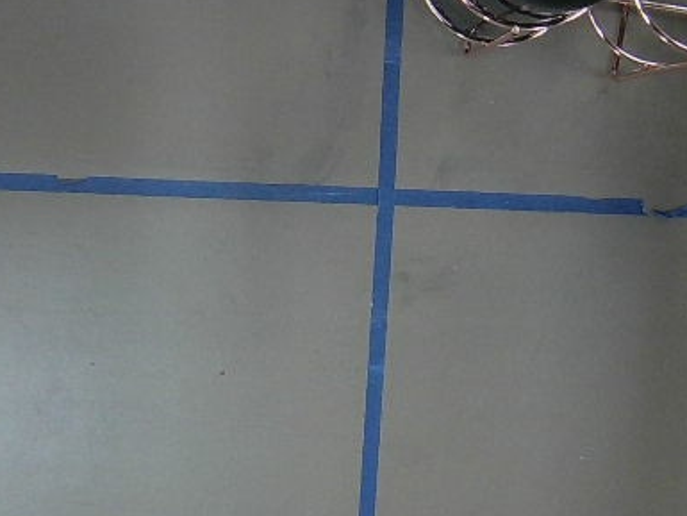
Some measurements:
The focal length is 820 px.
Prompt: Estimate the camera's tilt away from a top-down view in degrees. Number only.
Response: 8

